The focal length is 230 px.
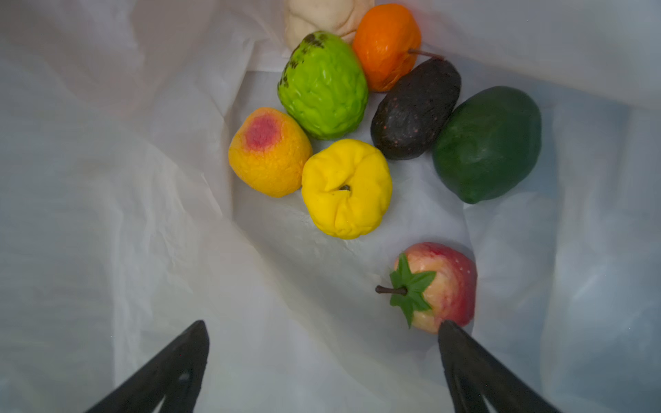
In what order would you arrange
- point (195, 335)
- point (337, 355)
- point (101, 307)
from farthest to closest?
point (101, 307), point (337, 355), point (195, 335)

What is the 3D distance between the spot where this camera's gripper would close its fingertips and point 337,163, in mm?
108

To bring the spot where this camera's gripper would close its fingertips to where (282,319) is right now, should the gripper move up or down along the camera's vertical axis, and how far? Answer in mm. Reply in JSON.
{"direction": "down", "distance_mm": 45}

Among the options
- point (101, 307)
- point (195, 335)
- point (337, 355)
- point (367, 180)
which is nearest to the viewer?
point (195, 335)

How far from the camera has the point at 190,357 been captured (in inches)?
3.26

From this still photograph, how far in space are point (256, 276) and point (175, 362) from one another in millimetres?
131

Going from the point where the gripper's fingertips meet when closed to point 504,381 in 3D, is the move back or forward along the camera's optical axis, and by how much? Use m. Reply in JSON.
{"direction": "back", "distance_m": 0.032}

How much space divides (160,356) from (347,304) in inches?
5.72

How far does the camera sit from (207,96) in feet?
0.80

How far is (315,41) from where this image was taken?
0.18 meters

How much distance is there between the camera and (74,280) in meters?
0.22

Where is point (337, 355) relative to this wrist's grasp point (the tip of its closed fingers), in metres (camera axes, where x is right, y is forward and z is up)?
(0.013, 0.094, -0.068)

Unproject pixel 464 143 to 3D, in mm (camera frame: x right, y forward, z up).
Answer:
(104, 169, 38)

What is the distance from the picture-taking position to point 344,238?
0.17 m

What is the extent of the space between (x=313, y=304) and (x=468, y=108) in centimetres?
19.1

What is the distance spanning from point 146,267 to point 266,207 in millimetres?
122

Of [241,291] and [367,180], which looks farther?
[241,291]

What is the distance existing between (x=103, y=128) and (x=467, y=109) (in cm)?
34.9

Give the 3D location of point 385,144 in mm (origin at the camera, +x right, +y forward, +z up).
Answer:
(49, 182, 40)

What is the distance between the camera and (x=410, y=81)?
18.1cm

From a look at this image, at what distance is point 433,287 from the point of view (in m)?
0.17

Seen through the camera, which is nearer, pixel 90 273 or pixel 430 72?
pixel 430 72

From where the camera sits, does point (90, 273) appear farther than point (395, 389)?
Yes

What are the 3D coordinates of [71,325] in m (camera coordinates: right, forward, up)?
(-0.226, 0.208, -0.106)

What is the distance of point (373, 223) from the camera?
16.4 cm

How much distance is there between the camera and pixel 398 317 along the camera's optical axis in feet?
0.62

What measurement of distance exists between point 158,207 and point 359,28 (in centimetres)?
23.5
